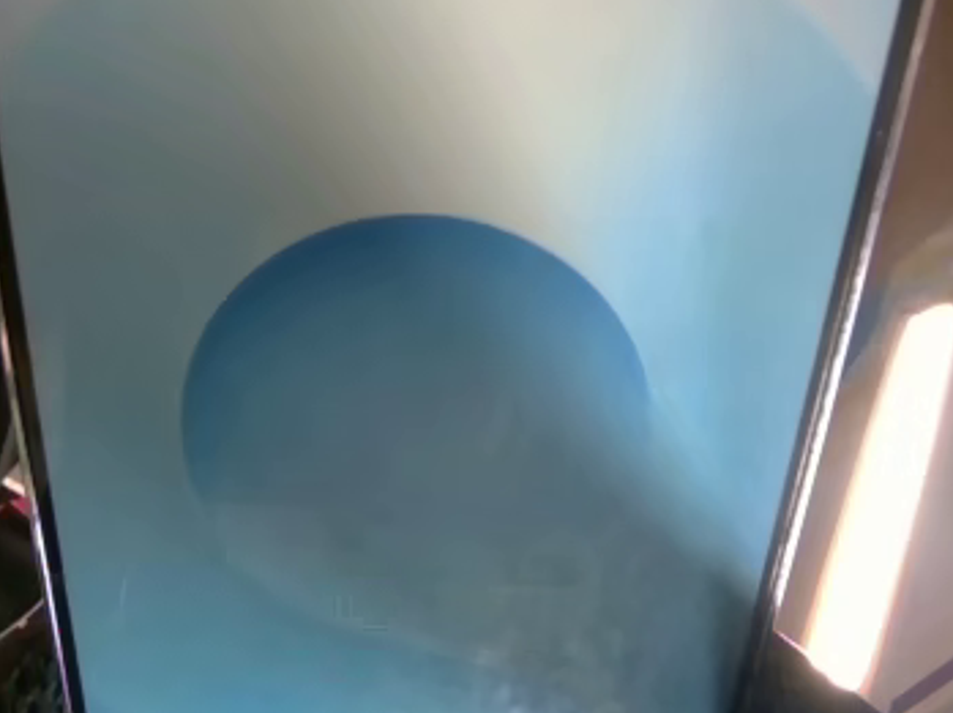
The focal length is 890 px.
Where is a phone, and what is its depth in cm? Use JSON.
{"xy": [435, 127], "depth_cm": 6.8}
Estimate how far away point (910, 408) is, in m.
2.045
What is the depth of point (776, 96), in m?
0.066
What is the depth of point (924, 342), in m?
2.135
